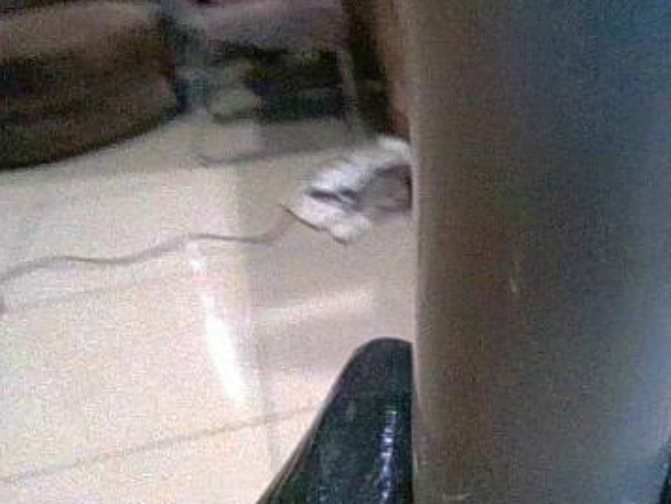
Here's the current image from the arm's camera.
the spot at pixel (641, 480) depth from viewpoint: 5.4 centimeters.
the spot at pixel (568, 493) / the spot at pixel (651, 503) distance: 0.8 centimeters.
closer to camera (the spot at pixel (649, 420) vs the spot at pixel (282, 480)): The spot at pixel (649, 420).
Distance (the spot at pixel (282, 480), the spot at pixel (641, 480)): 3.7 centimeters.
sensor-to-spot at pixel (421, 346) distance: 5.7 centimeters.
